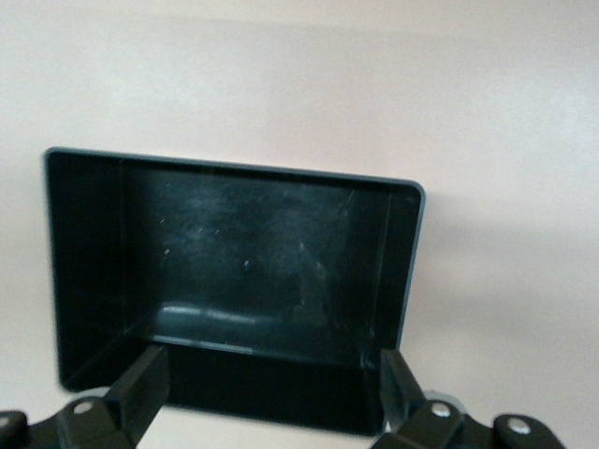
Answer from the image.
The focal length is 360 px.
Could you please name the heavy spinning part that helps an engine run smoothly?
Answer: A flywheel
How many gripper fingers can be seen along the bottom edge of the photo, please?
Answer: There are two gripper fingers.
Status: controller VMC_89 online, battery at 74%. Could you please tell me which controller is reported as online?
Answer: VMC_89
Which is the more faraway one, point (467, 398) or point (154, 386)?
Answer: point (467, 398)
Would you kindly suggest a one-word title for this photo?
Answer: Bin
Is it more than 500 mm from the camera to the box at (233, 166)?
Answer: nope
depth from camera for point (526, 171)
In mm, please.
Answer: 367 mm
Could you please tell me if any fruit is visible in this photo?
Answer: No, there isn't.
